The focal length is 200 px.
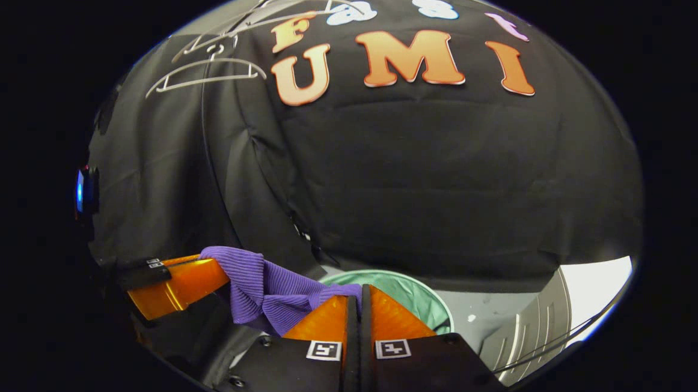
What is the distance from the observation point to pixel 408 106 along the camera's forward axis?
0.610m

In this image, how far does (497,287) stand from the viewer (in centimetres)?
75.2

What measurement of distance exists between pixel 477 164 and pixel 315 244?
39.75 inches

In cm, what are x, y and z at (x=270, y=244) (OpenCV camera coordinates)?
(-45.2, 30.7, 101.0)

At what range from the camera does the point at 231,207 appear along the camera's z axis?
85.9 cm

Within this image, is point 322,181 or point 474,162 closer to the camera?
point 474,162

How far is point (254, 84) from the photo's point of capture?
2.458 feet

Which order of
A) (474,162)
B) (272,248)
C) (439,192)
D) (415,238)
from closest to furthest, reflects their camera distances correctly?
(474,162)
(439,192)
(415,238)
(272,248)

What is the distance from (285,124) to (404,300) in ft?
3.143

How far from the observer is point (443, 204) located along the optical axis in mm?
729

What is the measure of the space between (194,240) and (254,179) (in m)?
0.520

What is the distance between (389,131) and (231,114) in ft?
2.688

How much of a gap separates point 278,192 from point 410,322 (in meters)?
1.031

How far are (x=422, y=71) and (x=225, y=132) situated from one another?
37.24 inches

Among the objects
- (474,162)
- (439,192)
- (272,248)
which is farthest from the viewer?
(272,248)

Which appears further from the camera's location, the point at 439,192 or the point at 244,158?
the point at 244,158

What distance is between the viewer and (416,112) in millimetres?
611

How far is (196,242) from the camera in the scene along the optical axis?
77.7 cm

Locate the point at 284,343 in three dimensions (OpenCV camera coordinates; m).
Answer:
(-0.031, 0.075, 0.059)

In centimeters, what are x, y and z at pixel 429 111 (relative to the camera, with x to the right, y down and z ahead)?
(28.6, -35.4, 59.2)

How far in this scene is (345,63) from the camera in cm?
59.3

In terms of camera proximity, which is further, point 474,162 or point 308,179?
point 308,179

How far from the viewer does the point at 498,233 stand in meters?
0.672
